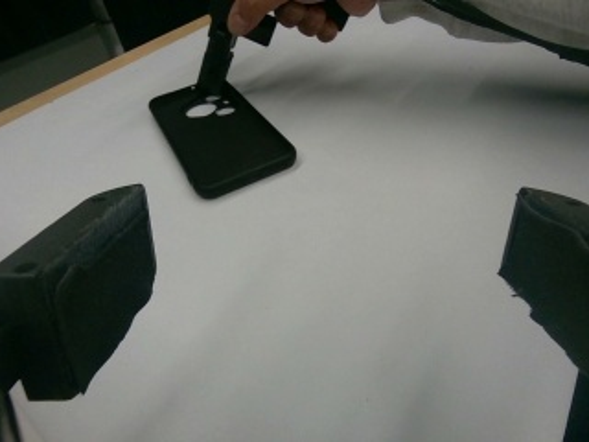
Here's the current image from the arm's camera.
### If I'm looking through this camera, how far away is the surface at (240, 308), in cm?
I'd estimate 21 centimeters.

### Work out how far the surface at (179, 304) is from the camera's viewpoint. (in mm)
217 millimeters, roughly.

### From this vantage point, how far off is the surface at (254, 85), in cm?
Approximately 40 centimeters.

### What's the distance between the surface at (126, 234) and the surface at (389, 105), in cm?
The distance is about 30 centimeters.

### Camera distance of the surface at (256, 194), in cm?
About 28 centimeters.

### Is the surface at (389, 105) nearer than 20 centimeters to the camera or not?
No.

